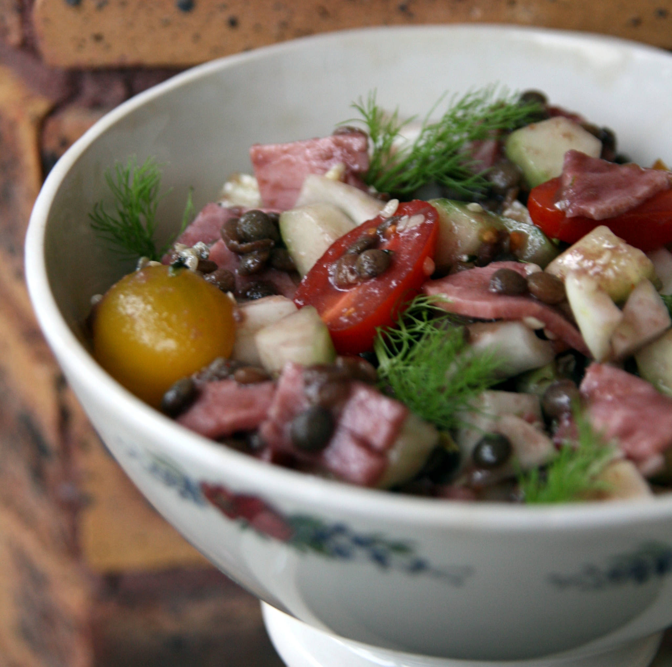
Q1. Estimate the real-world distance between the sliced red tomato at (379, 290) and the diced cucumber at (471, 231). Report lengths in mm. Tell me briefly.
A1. They're about 24 mm apart.

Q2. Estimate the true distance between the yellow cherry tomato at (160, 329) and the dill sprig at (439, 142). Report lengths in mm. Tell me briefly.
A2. roughly 79 mm

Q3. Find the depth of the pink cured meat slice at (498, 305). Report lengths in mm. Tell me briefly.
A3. I'd estimate 199 mm.

